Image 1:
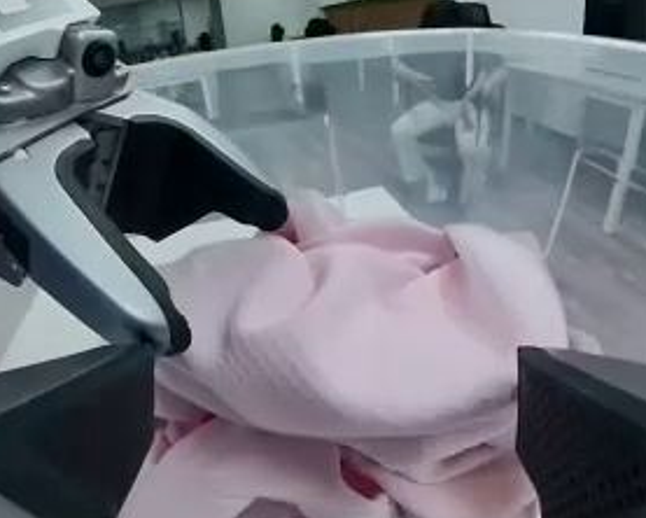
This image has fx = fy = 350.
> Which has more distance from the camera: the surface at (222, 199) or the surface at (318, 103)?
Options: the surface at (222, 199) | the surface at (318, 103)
the surface at (318, 103)
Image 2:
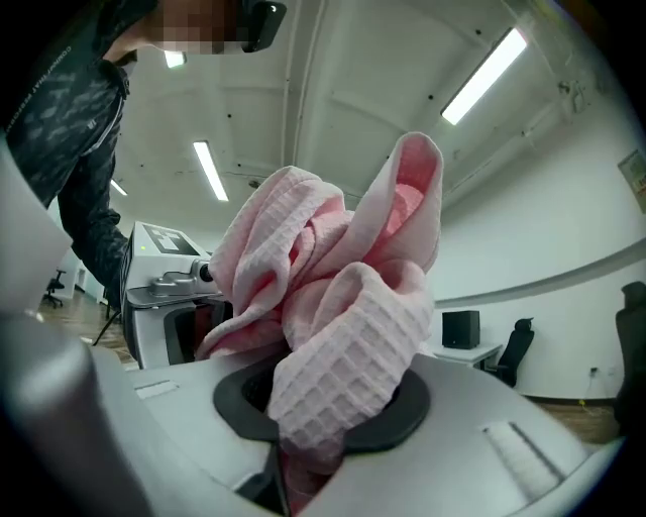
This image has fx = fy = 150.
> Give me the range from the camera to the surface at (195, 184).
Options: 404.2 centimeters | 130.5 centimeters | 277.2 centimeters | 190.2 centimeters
277.2 centimeters
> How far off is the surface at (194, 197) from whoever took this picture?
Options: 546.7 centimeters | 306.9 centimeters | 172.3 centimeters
306.9 centimeters
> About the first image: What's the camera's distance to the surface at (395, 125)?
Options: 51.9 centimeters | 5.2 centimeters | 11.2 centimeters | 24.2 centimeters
24.2 centimeters
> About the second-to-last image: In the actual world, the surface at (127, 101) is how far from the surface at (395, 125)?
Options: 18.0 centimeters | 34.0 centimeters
18.0 centimeters
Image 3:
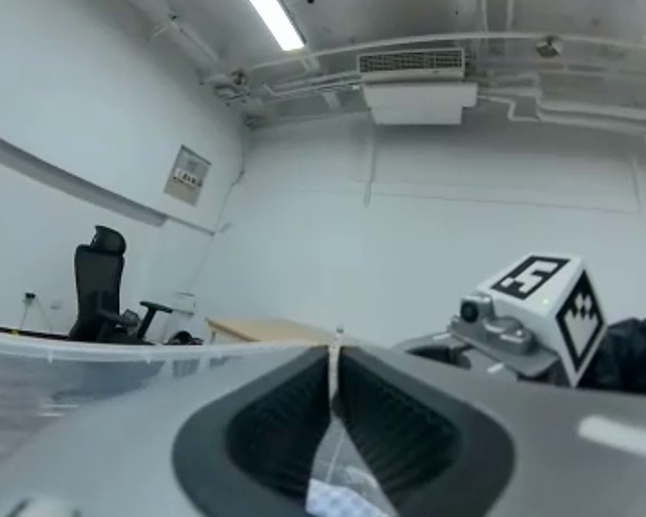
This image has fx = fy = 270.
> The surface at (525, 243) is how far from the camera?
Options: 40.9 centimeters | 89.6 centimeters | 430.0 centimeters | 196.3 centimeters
196.3 centimeters
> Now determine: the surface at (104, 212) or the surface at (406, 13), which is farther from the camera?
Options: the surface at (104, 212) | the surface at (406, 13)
the surface at (104, 212)
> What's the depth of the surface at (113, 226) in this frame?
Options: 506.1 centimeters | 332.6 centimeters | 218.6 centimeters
218.6 centimeters
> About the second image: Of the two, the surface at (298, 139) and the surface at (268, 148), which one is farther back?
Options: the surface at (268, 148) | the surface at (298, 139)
the surface at (268, 148)
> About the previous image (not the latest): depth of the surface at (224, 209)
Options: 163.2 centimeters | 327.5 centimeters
327.5 centimeters
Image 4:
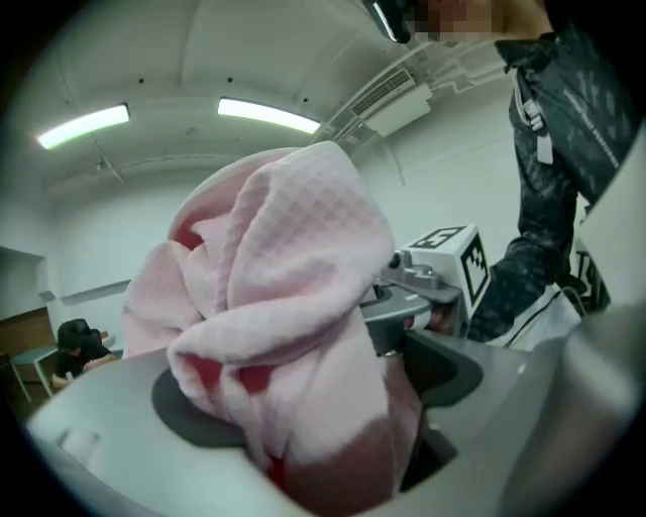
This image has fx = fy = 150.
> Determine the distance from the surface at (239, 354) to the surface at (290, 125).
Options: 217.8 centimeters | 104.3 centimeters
217.8 centimeters
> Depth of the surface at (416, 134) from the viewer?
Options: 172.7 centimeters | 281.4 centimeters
172.7 centimeters
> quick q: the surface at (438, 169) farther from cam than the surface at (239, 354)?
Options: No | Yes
Yes
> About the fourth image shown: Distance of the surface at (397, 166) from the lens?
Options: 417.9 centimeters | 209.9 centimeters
209.9 centimeters
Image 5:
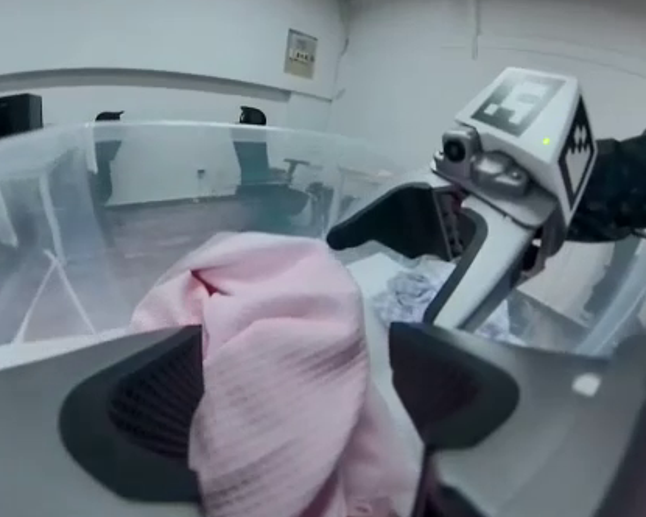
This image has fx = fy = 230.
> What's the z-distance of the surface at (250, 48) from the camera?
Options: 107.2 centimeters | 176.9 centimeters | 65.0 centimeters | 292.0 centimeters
176.9 centimeters
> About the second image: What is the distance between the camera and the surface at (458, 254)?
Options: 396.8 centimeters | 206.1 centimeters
206.1 centimeters
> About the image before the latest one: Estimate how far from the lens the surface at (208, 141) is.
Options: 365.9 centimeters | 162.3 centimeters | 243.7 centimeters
162.3 centimeters
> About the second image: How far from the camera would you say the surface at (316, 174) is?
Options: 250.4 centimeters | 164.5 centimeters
250.4 centimeters
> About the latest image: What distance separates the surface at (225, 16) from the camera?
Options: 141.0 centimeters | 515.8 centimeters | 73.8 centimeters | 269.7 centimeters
141.0 centimeters
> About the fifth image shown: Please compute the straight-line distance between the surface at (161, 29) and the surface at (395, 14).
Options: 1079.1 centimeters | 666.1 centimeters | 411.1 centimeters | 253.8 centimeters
253.8 centimeters
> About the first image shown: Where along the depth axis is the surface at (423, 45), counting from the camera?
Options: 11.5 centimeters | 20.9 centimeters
20.9 centimeters
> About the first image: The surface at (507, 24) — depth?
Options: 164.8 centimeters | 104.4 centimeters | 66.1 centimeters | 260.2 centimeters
260.2 centimeters
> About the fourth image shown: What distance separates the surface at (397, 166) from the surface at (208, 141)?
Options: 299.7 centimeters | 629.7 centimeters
299.7 centimeters
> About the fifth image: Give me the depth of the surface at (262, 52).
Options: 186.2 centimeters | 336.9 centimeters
186.2 centimeters
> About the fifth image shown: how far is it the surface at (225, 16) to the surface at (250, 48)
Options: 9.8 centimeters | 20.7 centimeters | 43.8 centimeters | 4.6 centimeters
43.8 centimeters
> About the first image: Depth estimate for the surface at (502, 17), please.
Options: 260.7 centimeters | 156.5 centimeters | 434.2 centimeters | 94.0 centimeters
260.7 centimeters
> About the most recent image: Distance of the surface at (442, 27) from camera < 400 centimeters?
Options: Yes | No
Yes
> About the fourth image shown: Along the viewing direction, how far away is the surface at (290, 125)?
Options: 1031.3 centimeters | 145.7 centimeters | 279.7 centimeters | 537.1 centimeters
145.7 centimeters
